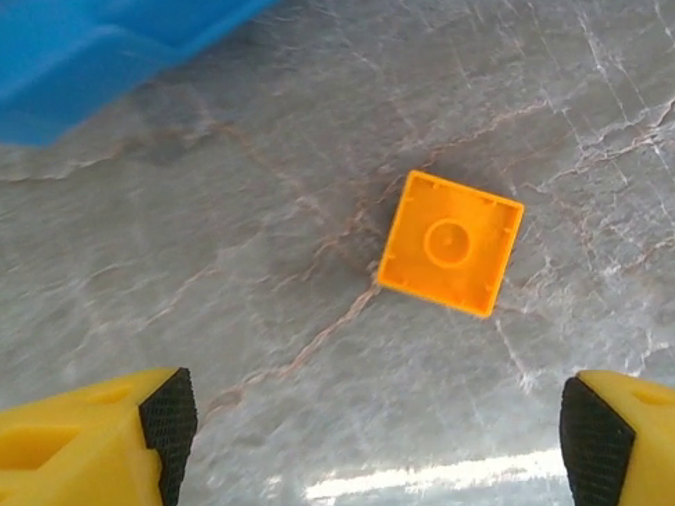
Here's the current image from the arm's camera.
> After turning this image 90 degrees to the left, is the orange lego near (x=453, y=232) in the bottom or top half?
top
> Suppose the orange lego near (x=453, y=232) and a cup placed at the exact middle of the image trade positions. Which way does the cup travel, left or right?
right
